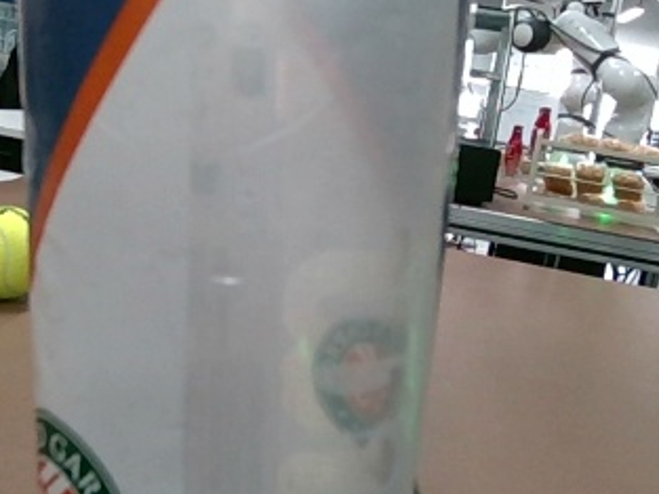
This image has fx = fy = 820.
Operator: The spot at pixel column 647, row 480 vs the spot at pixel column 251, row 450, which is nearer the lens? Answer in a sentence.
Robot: Checking the spot at pixel column 647, row 480 against the spot at pixel column 251, row 450, the one with less depth is the spot at pixel column 251, row 450.
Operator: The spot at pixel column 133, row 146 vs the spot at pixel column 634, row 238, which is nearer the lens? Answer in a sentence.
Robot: Checking the spot at pixel column 133, row 146 against the spot at pixel column 634, row 238, the one with less depth is the spot at pixel column 133, row 146.
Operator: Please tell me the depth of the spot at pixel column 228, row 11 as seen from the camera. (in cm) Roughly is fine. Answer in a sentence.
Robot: From the lens, the spot at pixel column 228, row 11 is about 9 cm away.
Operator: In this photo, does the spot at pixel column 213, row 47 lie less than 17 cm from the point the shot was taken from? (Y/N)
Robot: Y
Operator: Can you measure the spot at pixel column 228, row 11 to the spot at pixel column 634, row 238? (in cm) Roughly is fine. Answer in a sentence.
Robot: Measured point to point, the spot at pixel column 228, row 11 and the spot at pixel column 634, row 238 are 171 cm apart.
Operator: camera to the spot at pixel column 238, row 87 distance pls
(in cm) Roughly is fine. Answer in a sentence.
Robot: The range from the camera to the spot at pixel column 238, row 87 is 9 cm.
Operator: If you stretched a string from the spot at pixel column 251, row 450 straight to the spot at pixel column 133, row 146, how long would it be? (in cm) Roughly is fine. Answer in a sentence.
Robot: The spot at pixel column 133, row 146 lies at a distance from the spot at pixel column 251, row 450 of about 4 cm.
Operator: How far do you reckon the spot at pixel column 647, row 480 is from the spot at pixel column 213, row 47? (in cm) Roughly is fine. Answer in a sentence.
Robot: The segment joining the spot at pixel column 647, row 480 and the spot at pixel column 213, row 47 has a length of 43 cm.
